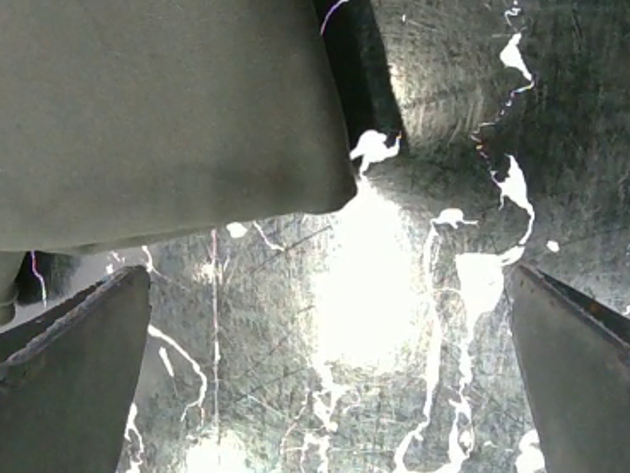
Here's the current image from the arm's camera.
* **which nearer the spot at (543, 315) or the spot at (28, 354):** The spot at (28, 354).
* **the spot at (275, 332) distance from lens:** 225 mm.
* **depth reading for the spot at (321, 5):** 185 mm.
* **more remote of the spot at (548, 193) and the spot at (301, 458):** The spot at (301, 458).
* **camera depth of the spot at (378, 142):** 189 mm.
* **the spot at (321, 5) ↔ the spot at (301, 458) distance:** 151 mm.
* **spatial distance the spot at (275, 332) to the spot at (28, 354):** 132 mm.
